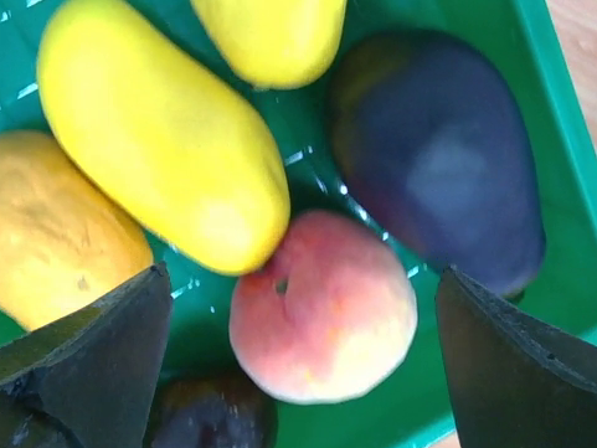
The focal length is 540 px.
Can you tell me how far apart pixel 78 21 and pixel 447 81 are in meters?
0.126

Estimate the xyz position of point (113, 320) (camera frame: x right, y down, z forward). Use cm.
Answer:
(-3.5, 1.8, 10.3)

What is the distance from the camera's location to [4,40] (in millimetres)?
215

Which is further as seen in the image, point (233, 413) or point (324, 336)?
point (233, 413)

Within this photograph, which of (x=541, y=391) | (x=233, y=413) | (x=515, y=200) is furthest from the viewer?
(x=233, y=413)

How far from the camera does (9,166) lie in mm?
180

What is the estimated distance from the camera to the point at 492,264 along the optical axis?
0.698 feet

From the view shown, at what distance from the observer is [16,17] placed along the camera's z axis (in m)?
0.213

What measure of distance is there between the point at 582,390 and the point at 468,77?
0.133 m

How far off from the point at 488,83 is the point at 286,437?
19.1 centimetres

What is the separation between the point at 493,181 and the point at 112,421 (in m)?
0.148

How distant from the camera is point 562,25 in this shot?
0.253 m

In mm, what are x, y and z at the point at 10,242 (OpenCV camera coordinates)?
(-96, 6, 179)

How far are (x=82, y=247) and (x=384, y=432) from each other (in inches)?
6.09

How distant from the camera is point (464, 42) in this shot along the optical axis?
187 millimetres

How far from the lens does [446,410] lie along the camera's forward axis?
0.239m

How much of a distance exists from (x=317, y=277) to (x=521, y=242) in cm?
8.5

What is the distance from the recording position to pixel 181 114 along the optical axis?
18.6 cm

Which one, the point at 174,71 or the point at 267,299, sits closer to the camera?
the point at 174,71

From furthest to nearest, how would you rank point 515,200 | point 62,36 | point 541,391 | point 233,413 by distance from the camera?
1. point 233,413
2. point 515,200
3. point 62,36
4. point 541,391

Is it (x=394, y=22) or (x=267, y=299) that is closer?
(x=267, y=299)

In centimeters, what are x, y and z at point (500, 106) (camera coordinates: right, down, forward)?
(7.1, -4.1, 18.6)

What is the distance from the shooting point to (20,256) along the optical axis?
18.1cm
